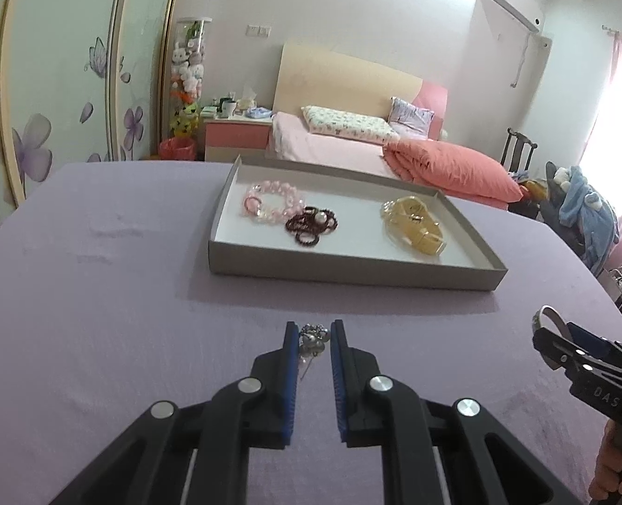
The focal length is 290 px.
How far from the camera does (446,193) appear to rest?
1281mm

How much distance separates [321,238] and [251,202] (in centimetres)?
9.2

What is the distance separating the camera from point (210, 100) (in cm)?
189.6

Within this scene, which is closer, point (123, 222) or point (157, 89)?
point (123, 222)

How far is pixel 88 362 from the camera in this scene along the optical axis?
14.7 cm

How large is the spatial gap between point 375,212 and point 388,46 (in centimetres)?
224.9

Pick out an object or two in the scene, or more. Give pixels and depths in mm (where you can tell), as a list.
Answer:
- small silver trinket (312, 340): 123 mm
- pink bead bracelet (271, 198)
- shallow grey tray (354, 275): 258 mm

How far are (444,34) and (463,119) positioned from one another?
89.3 cm

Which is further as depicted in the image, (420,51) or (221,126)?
(420,51)

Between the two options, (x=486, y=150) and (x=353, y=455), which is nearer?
(x=353, y=455)

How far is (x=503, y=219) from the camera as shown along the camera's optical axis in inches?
20.70

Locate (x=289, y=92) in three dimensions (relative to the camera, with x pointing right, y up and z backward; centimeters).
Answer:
(-16.9, 122.0, -192.9)

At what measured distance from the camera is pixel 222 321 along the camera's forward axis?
20.7 cm

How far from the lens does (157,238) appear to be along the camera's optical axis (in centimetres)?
26.5

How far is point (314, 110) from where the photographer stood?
6.145ft

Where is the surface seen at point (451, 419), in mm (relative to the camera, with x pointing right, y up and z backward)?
(37, -44, -60)

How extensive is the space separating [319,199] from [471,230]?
222mm

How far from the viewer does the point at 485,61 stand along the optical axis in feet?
6.364
